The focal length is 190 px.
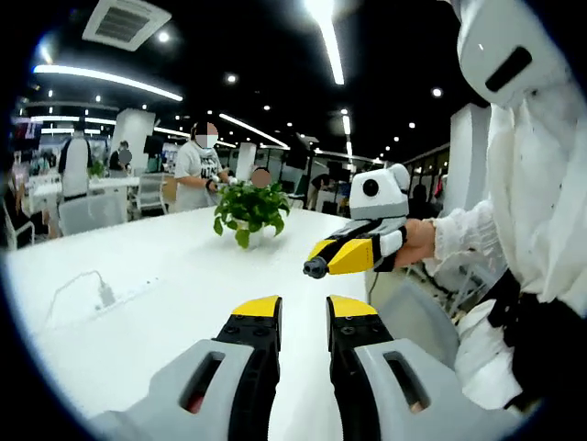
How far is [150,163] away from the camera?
9.674ft

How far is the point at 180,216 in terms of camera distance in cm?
107.0

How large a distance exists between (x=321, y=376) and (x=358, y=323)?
32.7 centimetres

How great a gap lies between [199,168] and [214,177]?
0.162 metres

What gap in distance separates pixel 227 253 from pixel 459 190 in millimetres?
2733

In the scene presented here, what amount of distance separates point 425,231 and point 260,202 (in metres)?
0.640

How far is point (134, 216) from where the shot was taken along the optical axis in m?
2.387

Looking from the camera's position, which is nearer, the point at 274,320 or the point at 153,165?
the point at 274,320

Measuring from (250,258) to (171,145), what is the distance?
6005 mm

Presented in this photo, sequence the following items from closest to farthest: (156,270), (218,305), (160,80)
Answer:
(218,305), (156,270), (160,80)

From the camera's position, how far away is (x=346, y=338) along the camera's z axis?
0.226 ft

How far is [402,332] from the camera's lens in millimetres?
328

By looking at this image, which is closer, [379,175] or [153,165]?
[379,175]

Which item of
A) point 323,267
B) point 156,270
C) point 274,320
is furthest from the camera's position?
point 156,270

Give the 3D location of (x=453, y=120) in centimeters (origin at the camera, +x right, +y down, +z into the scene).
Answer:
(253.5, -155.6, 218.8)

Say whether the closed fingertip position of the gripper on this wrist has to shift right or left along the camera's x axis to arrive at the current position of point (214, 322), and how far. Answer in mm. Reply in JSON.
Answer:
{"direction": "left", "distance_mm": 203}

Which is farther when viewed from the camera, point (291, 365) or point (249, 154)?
point (249, 154)

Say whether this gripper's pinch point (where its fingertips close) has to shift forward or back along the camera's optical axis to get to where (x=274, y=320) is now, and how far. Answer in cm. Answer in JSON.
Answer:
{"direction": "back", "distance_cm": 3.4}

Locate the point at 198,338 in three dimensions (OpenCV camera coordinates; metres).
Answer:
(-0.213, 0.258, 0.303)

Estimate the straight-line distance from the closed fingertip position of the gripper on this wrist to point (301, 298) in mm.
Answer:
469

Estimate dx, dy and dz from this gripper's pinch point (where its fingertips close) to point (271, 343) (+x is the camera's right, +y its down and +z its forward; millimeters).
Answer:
(-15, -7, -51)

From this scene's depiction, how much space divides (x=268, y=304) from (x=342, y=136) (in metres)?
6.065

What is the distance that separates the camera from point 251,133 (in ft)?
17.950

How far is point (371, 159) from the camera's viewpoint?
5.514 metres

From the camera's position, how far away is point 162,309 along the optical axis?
0.341 meters

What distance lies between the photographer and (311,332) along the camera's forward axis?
40.6 centimetres

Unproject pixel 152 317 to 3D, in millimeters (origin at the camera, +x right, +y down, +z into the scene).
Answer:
(-339, 235, 301)
